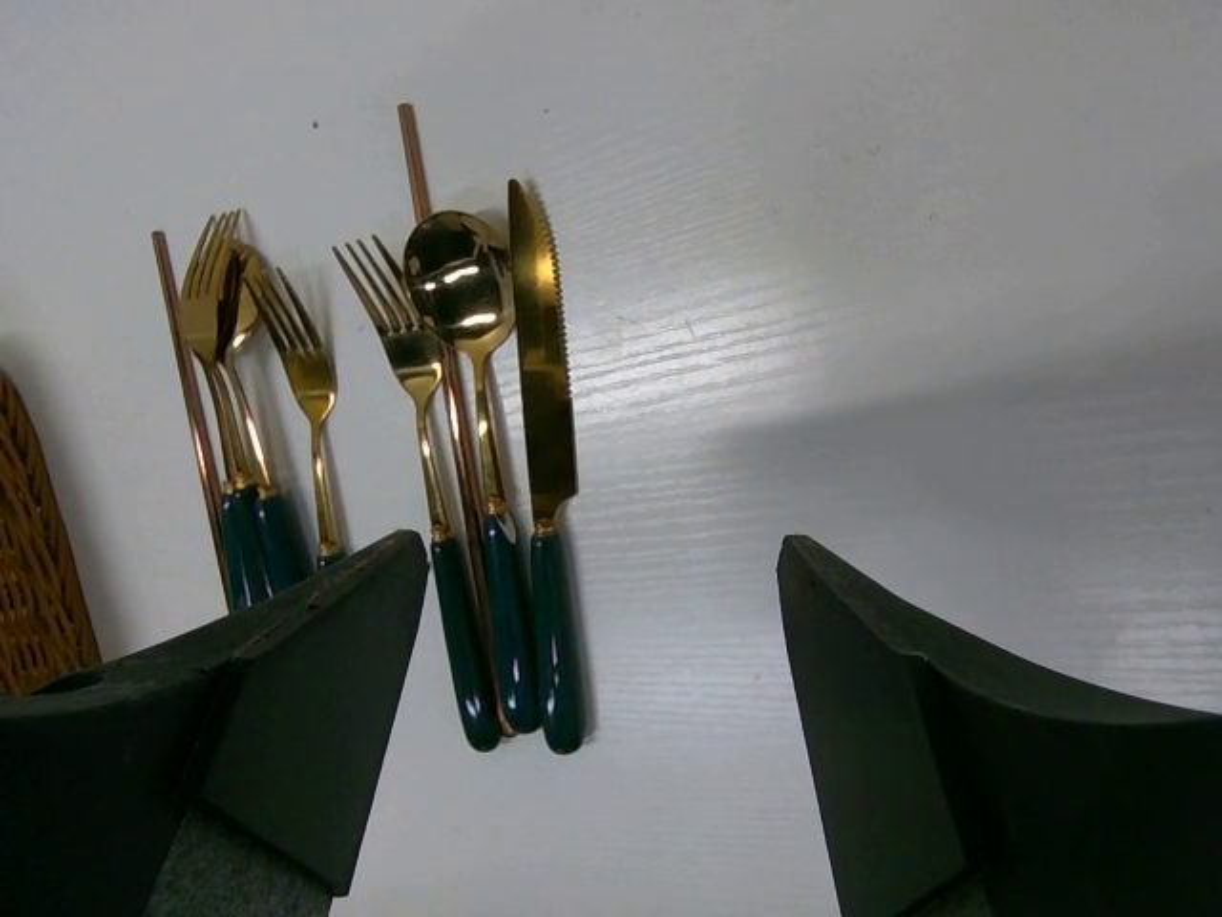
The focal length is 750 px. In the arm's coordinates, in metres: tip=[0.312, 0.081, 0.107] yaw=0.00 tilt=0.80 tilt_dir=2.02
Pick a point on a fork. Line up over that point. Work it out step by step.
Fork: pixel (413, 348)
Where the gripper would land: (734, 469)
Error right in the picture: about -0.116 m
Error up in the picture: about 0.036 m
Picture right, in the arm's axes = (cos(yaw), sin(yaw)) = (cos(0.00), sin(0.00)) = (1.000, 0.000)
Picture up, in the arm's axes = (-sin(yaw), cos(yaw)) = (0.000, 1.000)
Move = error right * picture right + error up * picture up = -0.116 * (1.000, 0.000) + 0.036 * (0.000, 1.000) = (-0.116, 0.036) m
New position = tip + move = (0.312, 0.081) + (-0.116, 0.036) = (0.196, 0.117) m
Distance to move = sqrt((-0.116)^2 + 0.036^2) = 0.121 m
Lined up before the move (within 0.02 m)? 0.121 >= 0.02, so no
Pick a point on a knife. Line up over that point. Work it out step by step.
Knife: pixel (531, 253)
Where the gripper would land: (734, 469)
Error right in the picture: about -0.067 m
Error up in the picture: about 0.067 m
Picture right, in the arm's axes = (cos(yaw), sin(yaw)) = (cos(0.00), sin(0.00)) = (1.000, 0.000)
Picture up, in the arm's axes = (-sin(yaw), cos(yaw)) = (0.000, 1.000)
Move = error right * picture right + error up * picture up = -0.067 * (1.000, 0.000) + 0.067 * (0.000, 1.000) = (-0.067, 0.067) m
New position = tip + move = (0.312, 0.081) + (-0.067, 0.067) = (0.245, 0.148) m
Distance to move = sqrt((-0.067)^2 + 0.067^2) = 0.095 m
Lined up before the move (within 0.02 m)? 0.095 >= 0.02, so no
